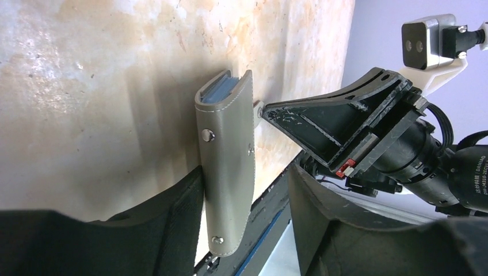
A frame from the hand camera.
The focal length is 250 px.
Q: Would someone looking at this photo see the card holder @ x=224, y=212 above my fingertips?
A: no
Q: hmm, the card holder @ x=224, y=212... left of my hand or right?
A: left
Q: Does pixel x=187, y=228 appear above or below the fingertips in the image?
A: below
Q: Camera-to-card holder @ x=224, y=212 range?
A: 14.3 cm
